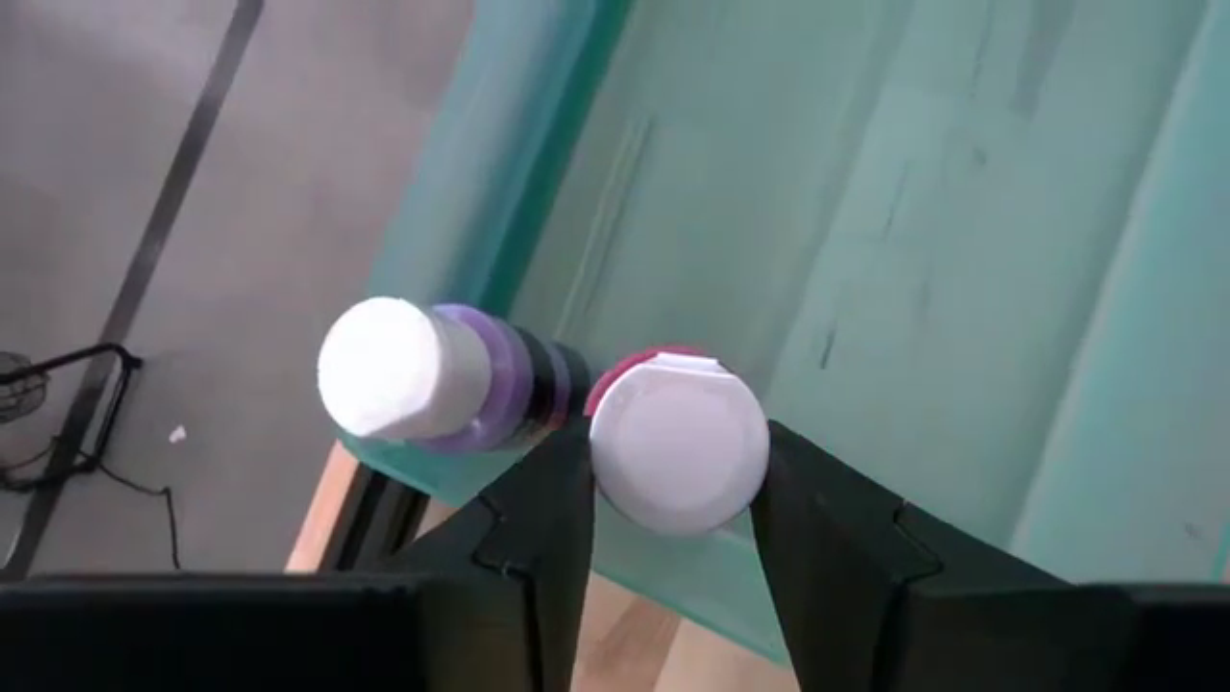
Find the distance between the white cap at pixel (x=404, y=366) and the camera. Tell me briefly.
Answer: Somewhere near 11.0 cm.
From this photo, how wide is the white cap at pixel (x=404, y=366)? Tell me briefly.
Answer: Roughly 3.1 cm.
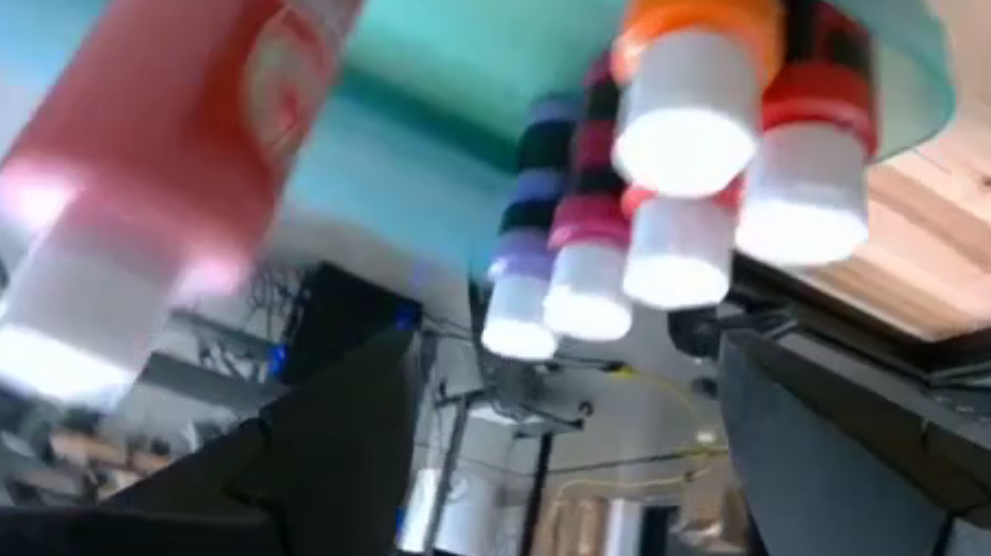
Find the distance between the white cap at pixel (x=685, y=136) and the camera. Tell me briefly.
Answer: Somewhere near 14.1 cm.
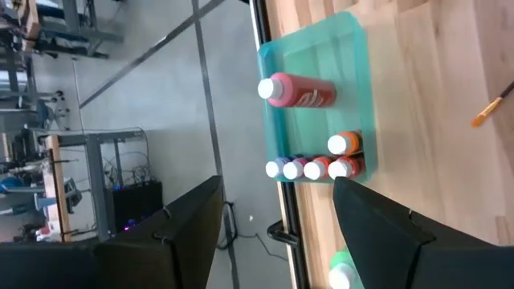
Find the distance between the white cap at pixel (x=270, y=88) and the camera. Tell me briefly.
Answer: Somewhere near 35.1 cm.
